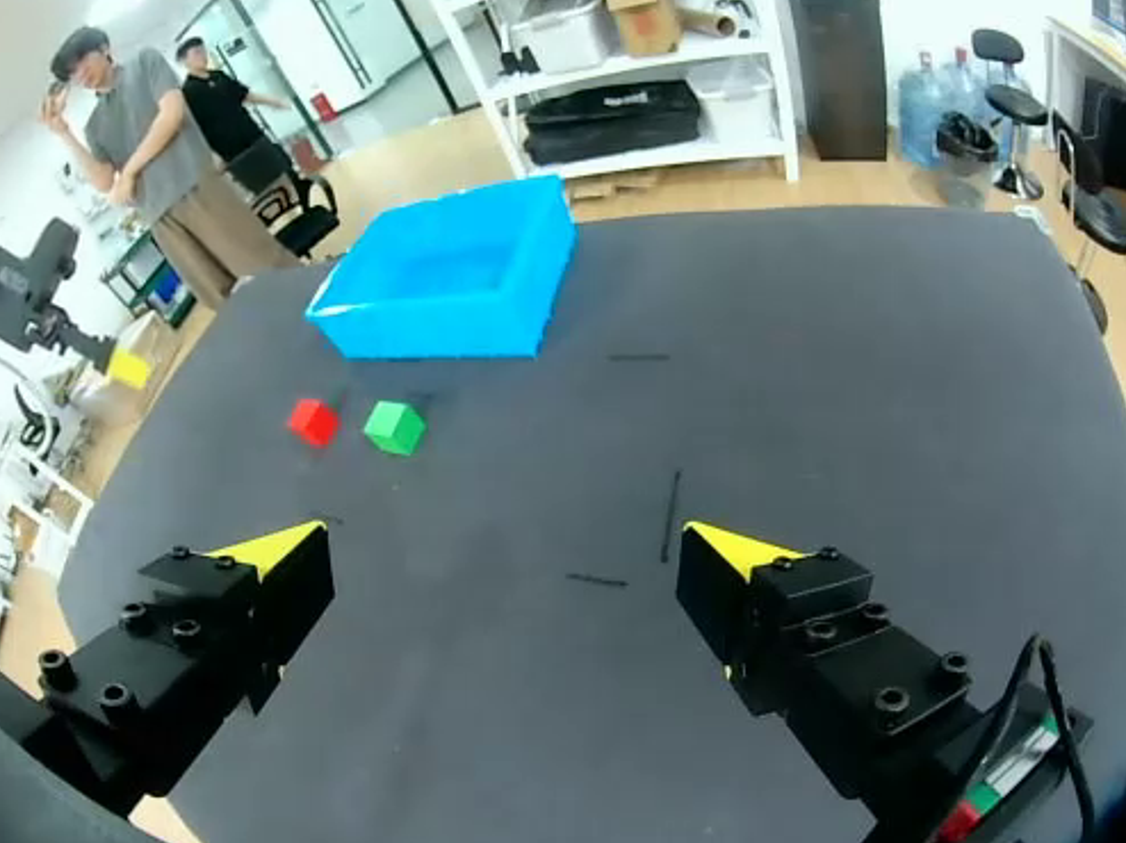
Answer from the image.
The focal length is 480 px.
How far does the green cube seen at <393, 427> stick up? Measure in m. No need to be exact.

0.03

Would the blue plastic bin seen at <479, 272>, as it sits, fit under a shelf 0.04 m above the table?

no

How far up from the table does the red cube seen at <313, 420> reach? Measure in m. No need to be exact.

0.03

